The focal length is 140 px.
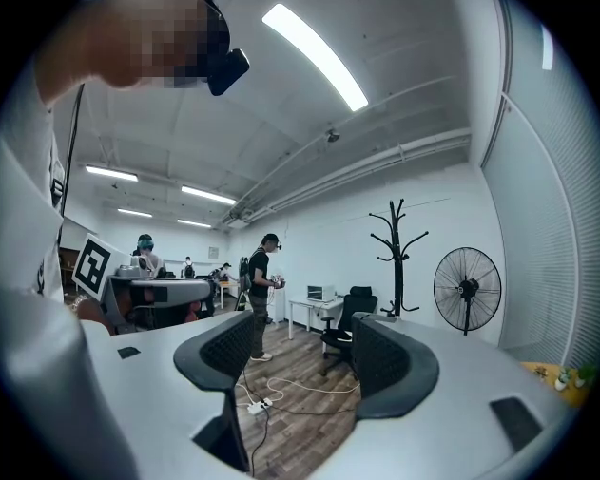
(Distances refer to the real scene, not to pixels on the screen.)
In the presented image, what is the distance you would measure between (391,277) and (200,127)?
13.203 feet

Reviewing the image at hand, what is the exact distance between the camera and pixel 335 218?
2.689 meters

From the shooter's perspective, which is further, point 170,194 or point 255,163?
point 170,194

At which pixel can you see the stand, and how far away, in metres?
[399,255], 0.783 metres

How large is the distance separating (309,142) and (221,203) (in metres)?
3.543

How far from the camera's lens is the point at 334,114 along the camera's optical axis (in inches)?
76.75

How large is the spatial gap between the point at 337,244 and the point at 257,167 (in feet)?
8.537

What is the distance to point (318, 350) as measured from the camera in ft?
6.238

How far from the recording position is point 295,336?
239.1 centimetres

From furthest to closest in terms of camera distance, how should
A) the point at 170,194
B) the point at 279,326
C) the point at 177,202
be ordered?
the point at 177,202, the point at 170,194, the point at 279,326

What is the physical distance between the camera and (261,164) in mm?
3122

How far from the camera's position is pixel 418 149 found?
1351mm

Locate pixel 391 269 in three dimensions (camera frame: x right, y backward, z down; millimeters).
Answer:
(1325, -1846, 425)

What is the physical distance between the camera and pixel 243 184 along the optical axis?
3768 mm

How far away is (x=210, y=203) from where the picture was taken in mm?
4420

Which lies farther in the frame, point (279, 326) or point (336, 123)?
point (279, 326)

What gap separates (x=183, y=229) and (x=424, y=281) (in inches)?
288.85

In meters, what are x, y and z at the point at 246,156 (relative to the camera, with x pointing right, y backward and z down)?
(-1.174, -2.801, -1.855)
